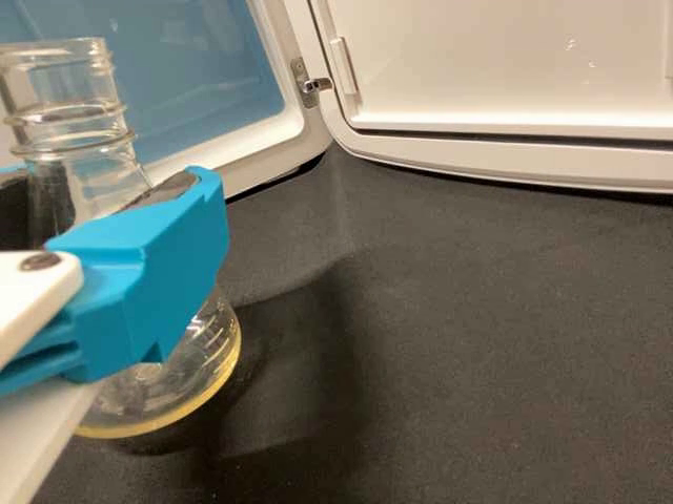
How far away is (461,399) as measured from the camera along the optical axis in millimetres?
149

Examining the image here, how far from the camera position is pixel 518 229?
211 millimetres

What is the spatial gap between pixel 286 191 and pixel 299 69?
8.8 cm

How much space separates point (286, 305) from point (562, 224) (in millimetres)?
130

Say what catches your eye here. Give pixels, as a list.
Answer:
- flask (63, 126)

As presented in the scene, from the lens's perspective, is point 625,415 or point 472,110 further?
point 472,110

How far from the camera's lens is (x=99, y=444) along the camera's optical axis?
0.598 feet

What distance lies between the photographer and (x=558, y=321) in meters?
0.162

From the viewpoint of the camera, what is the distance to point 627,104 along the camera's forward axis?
183 mm

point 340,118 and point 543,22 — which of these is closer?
point 543,22

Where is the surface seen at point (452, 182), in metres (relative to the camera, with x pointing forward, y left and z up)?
(0.265, -0.069, 0.041)

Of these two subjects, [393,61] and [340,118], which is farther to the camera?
[340,118]

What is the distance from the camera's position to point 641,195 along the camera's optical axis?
0.204 meters

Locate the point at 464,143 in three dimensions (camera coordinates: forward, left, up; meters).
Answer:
(0.250, -0.072, 0.060)

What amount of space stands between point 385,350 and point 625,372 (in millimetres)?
77

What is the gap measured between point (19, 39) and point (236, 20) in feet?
0.696

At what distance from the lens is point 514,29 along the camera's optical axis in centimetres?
20.1

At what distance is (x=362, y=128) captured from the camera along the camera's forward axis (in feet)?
1.035
